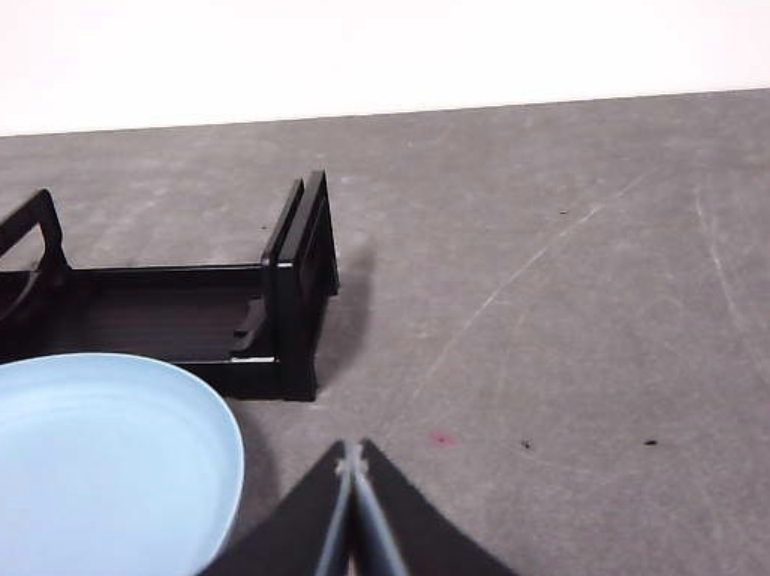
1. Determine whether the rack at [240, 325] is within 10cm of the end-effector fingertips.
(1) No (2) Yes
(1) No
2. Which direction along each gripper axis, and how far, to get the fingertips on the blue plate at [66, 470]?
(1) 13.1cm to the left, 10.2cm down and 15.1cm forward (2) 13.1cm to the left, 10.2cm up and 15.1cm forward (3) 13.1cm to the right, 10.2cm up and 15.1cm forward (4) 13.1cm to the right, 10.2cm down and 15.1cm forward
(1) 13.1cm to the left, 10.2cm down and 15.1cm forward
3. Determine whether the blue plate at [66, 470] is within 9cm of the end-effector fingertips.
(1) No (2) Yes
(1) No
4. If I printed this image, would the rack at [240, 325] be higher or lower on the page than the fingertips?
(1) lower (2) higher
(2) higher
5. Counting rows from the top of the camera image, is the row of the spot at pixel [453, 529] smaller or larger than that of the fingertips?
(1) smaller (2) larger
(2) larger
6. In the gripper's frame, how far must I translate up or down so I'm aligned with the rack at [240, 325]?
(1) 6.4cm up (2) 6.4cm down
(2) 6.4cm down
